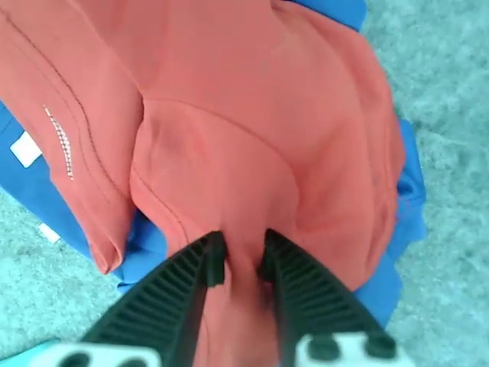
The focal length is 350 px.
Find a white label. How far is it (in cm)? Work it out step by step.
Position in the image: (24, 148)
Opposite edges: (16, 141), (35, 159)
Size in the image = sqrt((35 - 16)**2 + (159 - 141)**2) = 26 px
Actual size ~ 1.3 cm
Distance = focal length * actual size / size in the image = 350 * 1.3 / 26 = 17.5 cm
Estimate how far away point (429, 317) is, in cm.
20.4
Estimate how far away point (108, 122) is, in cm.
15.8
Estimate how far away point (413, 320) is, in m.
0.20
